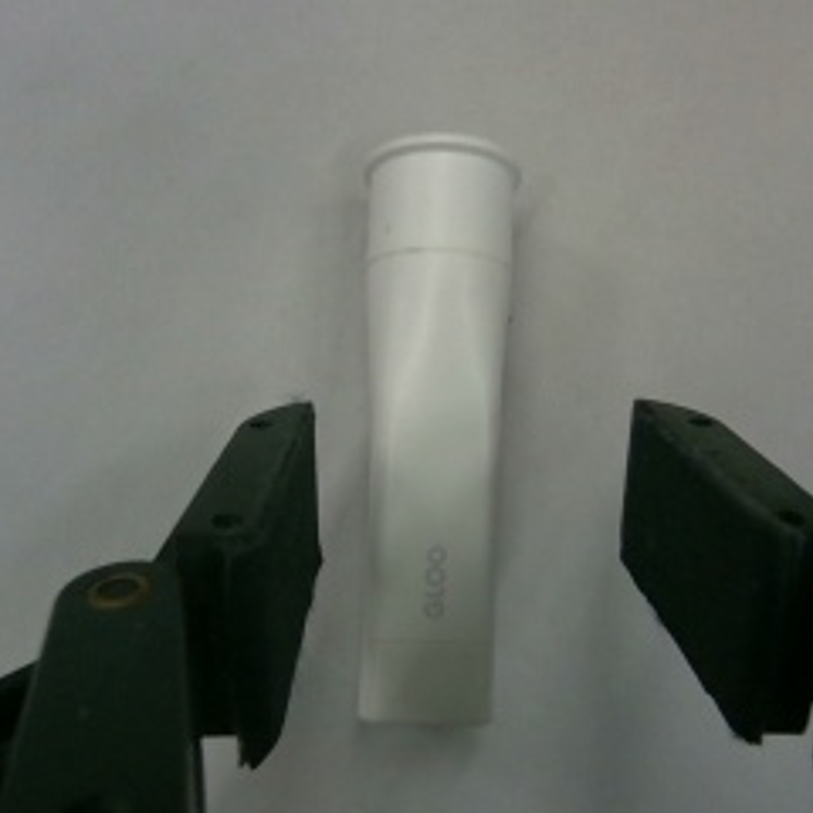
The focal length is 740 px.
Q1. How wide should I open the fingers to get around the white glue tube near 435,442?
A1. 0.019 meters

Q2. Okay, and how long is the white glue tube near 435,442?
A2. 0.087 meters

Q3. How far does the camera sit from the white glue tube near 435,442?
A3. 0.108 meters

